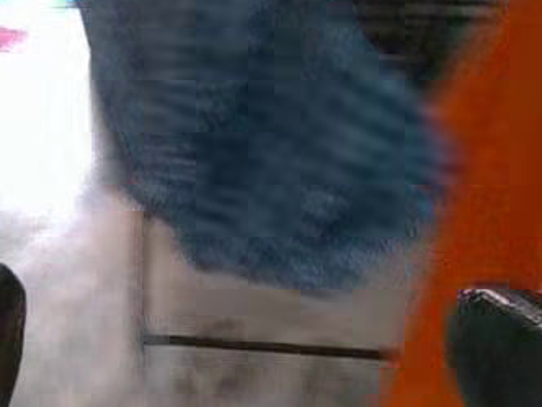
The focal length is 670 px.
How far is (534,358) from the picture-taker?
8.3 cm

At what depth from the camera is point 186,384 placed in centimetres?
103.5

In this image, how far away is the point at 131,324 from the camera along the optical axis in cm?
113.2

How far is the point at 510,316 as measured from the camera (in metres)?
0.090
